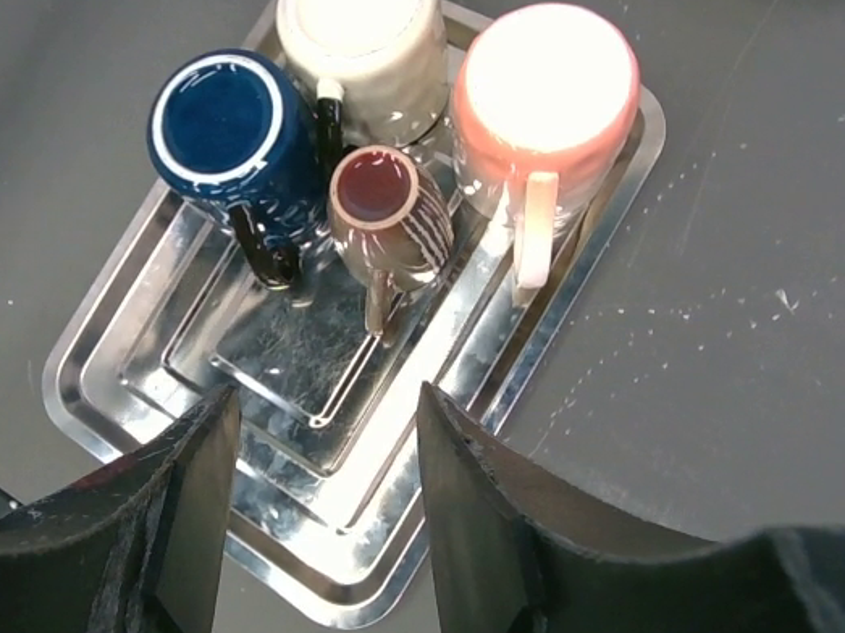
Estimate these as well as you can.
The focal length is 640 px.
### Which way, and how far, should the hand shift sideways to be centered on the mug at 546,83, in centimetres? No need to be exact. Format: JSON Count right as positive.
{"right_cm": 10}

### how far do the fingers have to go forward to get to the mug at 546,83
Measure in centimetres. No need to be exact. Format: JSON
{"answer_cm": 18}

